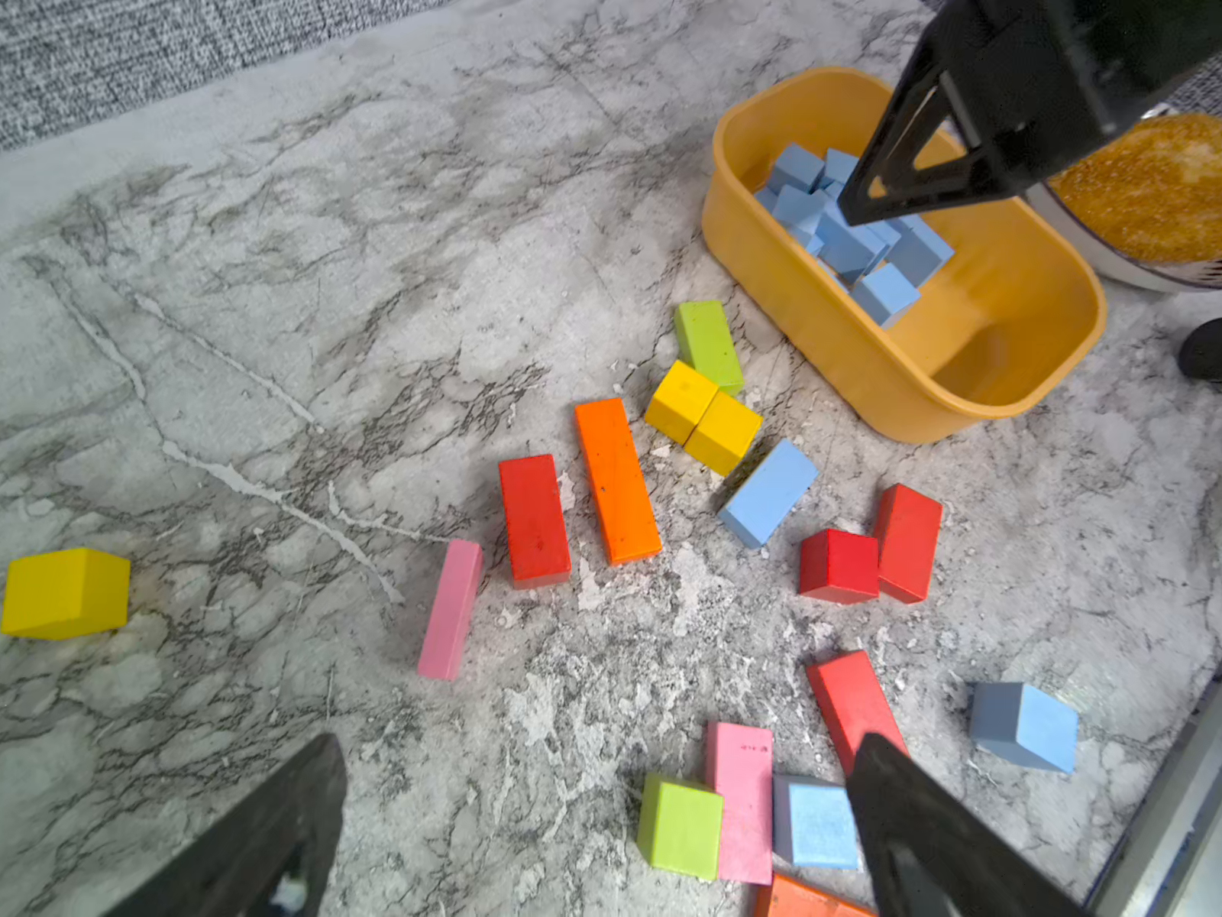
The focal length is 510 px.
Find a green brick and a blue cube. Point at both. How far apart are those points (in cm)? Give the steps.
Green brick: pixel (681, 813), depth ≈ 21.6 cm
Blue cube: pixel (1023, 724), depth ≈ 24.6 cm
Gap across the image ≈ 17.0 cm
Depth gap = 24.6 - 21.6 = 3.0 cm
Straight-line distance = sqrt(gap across the image^2 + depth gap^2) = sqrt(17.0^2 + 3.0^2) = 17.3 cm
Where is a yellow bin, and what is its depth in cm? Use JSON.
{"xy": [1007, 319], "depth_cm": 35.1}
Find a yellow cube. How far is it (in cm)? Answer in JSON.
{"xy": [65, 600], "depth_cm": 21.6}
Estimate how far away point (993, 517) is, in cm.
31.6
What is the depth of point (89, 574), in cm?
22.4
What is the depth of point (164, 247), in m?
0.309
